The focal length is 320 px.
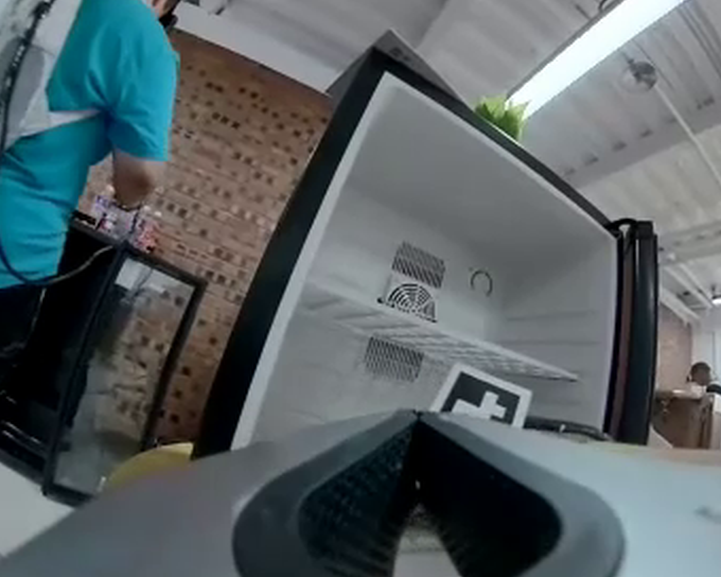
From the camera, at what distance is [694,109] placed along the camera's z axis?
1244mm

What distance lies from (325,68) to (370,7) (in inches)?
21.22

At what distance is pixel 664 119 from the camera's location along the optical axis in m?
1.446

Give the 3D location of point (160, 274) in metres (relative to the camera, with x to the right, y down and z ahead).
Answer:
(-0.892, -0.048, 1.342)

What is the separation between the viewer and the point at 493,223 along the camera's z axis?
421 mm

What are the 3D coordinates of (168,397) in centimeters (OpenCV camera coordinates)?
(-95.4, 54.7, 148.4)

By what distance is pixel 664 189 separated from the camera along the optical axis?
1.951 m

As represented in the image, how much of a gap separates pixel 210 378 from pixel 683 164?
354.0 centimetres

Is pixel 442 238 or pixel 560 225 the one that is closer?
pixel 560 225

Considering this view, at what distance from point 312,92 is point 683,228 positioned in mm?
3664

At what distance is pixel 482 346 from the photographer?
0.978 ft

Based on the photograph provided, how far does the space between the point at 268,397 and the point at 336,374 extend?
0.300ft

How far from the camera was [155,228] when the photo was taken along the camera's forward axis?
5.178 feet

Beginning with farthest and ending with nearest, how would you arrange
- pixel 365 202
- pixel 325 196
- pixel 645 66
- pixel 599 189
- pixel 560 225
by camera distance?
pixel 599 189 > pixel 645 66 > pixel 365 202 > pixel 560 225 > pixel 325 196

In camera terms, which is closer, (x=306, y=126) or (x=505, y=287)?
(x=505, y=287)

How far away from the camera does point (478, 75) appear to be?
1.808 metres

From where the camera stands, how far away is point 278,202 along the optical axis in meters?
1.798

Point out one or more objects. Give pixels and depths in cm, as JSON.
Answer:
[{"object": "fridge", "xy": [444, 274], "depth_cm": 49.7}]
